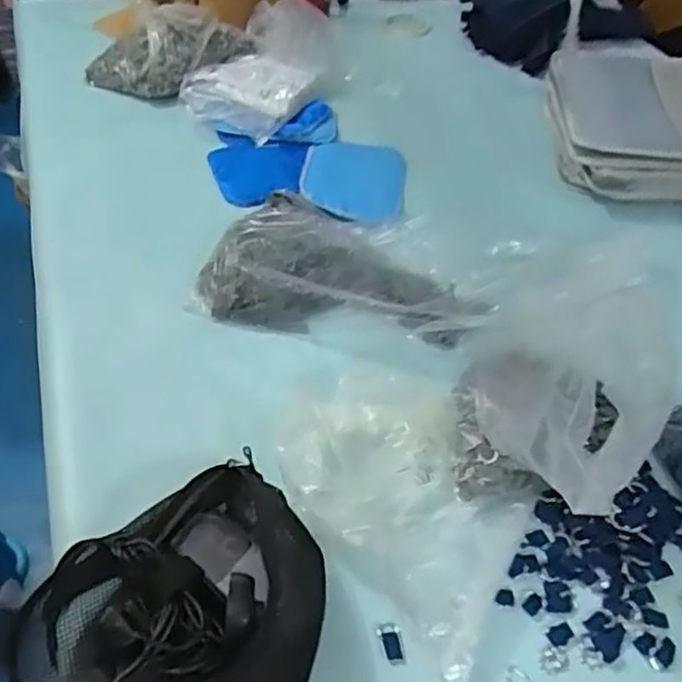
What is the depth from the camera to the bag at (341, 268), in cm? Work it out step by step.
Opposite edges: (227, 228), (453, 346)
Actual size parallel to the image plane ≈ 32.0 cm
Apparent size = √((453 − 227)² + (346 − 228)²) = 255 px
Focal length ≈ 660 px
Distance from the camera = focal length × actual size ÷ apparent size = 660 × 32.0 ÷ 255 = 82.8 cm
